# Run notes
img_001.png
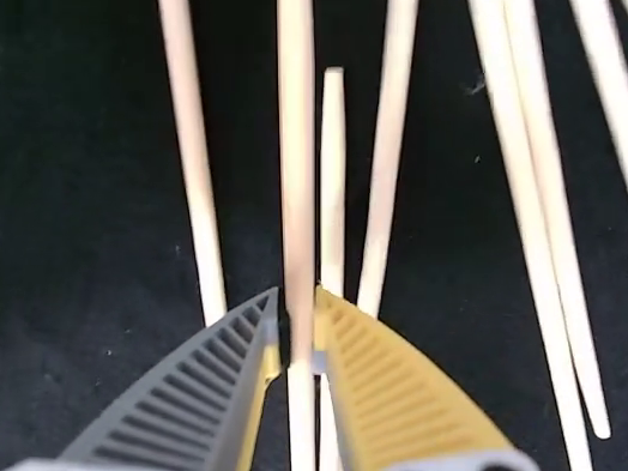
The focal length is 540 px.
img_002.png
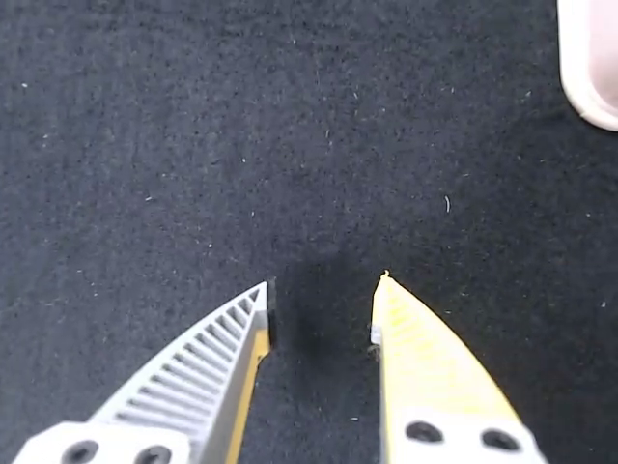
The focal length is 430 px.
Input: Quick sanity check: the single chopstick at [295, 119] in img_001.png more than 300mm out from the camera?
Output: no
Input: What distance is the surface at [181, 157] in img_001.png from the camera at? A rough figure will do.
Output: 137mm
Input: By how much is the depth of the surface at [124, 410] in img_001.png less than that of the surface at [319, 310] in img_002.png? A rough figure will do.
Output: 55mm
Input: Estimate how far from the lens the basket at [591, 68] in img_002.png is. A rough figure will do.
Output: 139mm
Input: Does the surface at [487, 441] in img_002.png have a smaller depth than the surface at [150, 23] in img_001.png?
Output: yes
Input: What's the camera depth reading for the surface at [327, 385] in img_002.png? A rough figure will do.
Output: 142mm
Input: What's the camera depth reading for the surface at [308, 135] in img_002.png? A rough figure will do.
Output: 147mm
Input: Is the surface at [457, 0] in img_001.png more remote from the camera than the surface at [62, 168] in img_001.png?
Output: no
